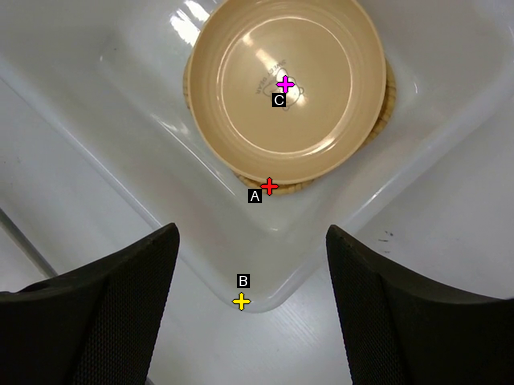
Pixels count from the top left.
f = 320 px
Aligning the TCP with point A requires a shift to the right.
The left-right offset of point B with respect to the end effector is 1.4cm left.
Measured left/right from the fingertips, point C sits 2.7cm right.
